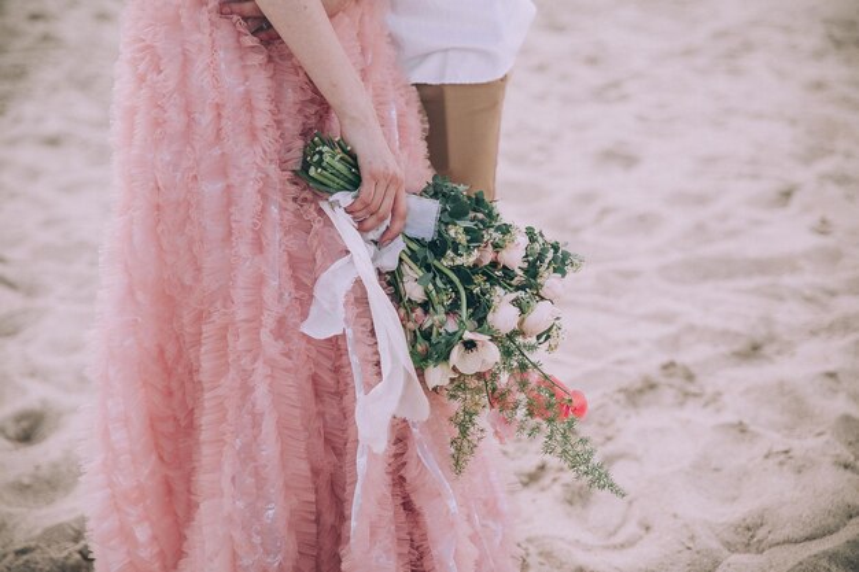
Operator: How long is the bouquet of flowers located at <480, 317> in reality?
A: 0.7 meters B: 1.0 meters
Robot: A
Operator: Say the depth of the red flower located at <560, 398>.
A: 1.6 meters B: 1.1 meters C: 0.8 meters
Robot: A
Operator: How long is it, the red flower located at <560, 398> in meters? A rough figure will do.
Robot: 0.1 meters.
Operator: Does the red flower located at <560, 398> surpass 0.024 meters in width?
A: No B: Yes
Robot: B
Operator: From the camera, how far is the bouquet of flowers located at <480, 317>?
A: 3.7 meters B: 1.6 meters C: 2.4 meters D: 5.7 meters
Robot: B
